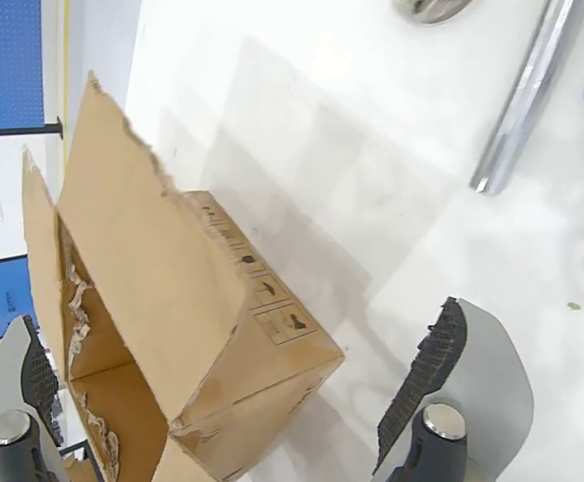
More than 30 inches between the camera and the spot at (94, 352)? Answer: Nope
please estimate depth for the spot at (63, 245) Answer: About 14.2 inches
Which one's nearer, the spot at (3, 145) or the spot at (167, 304)? Answer: The spot at (167, 304)
Next, the distance between the spot at (63, 216) and the spot at (313, 236). Answer: About 8.4 inches
Which is farther away in this picture, the spot at (56, 287) or the spot at (313, 236)? Answer: The spot at (56, 287)
